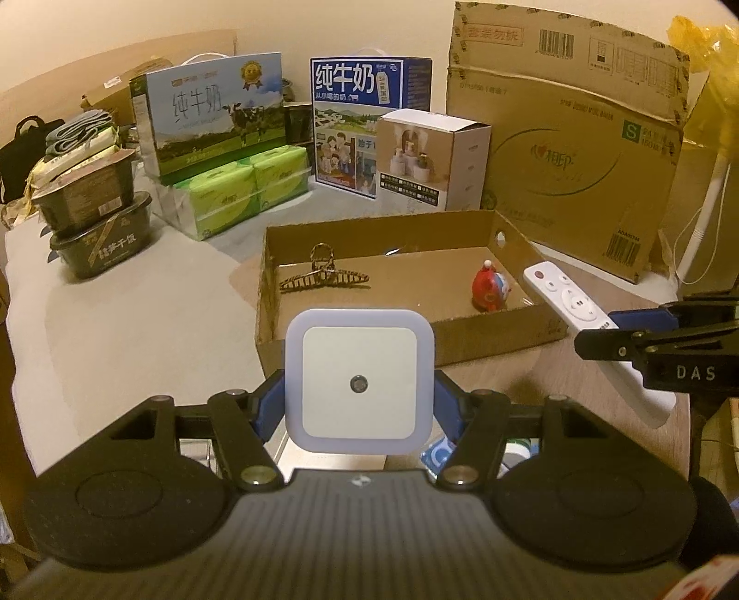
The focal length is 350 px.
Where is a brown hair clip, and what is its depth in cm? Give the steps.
Pixel: (324, 275)
Opposite edges: (320, 243), (324, 286)
Apparent size = √((324 - 320)² + (286 - 243)²) = 43 px
Physical size ≈ 5.6 cm
Depth = focal length · physical size / apparent size = 350 · 5.6 / 43 = 45.6 cm
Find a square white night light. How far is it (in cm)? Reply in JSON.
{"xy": [359, 381], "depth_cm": 13.5}
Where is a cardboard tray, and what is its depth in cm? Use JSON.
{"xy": [415, 296], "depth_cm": 42.1}
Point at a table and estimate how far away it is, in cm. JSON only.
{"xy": [139, 323], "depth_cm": 37.2}
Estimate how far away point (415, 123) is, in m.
0.437
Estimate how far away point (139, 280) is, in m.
0.445
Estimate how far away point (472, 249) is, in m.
0.507
